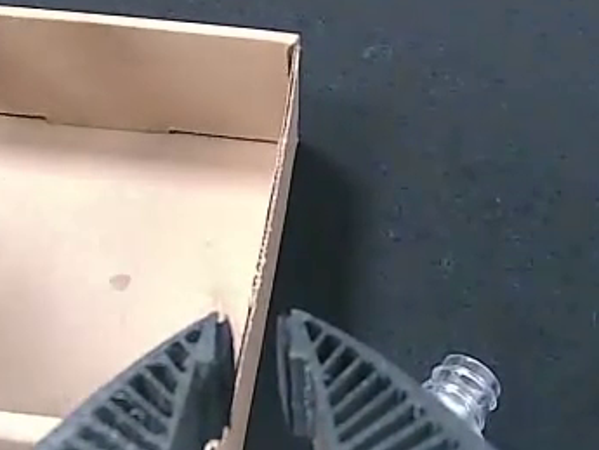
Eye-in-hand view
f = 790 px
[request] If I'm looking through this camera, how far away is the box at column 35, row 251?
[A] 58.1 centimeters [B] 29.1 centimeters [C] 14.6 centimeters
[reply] B
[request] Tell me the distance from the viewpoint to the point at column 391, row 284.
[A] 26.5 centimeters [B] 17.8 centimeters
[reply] A
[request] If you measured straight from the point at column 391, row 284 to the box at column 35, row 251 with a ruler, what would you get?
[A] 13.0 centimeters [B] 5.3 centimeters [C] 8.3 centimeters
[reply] A
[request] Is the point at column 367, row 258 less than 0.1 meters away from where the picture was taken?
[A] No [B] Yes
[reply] A
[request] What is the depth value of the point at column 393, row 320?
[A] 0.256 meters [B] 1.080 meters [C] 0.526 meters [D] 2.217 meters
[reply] A
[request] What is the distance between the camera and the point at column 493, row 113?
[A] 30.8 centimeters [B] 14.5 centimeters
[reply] A
